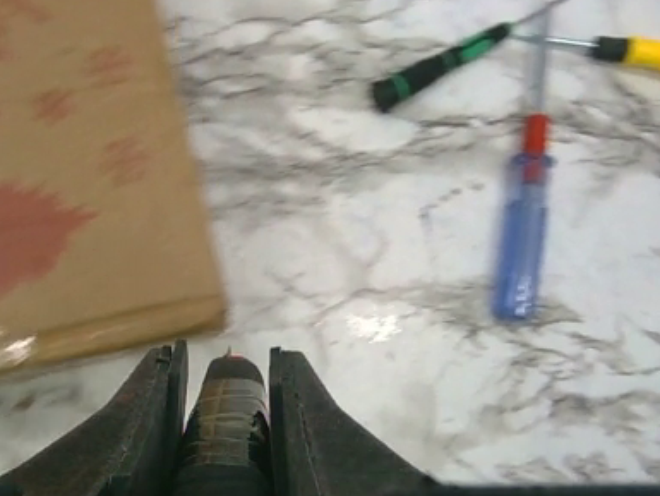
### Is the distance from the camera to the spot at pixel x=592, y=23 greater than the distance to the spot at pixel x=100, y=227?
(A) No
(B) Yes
B

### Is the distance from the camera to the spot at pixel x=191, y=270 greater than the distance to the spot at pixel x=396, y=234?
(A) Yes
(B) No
B

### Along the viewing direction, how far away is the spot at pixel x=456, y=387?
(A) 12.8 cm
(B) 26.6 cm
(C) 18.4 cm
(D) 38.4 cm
D

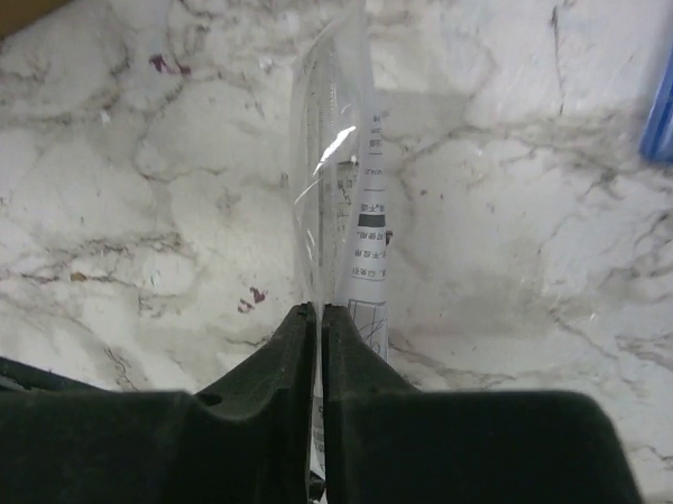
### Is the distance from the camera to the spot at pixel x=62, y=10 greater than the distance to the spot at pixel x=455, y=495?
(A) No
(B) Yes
B

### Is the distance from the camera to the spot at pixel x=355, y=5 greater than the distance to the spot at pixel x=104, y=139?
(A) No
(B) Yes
A

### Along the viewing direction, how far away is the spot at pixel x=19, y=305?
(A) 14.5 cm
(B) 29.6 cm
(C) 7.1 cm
B

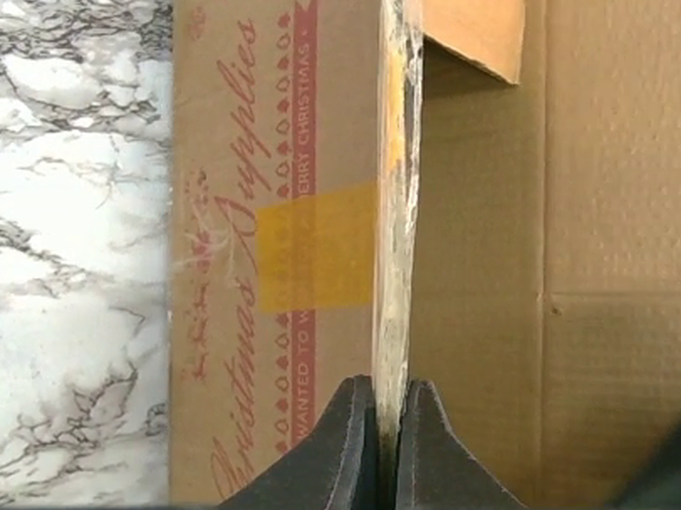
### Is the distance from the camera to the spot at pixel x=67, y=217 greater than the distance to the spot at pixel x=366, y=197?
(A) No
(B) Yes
B

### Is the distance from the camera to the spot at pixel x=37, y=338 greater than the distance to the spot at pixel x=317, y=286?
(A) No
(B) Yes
B

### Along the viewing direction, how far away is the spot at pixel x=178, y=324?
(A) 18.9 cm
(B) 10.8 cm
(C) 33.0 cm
C

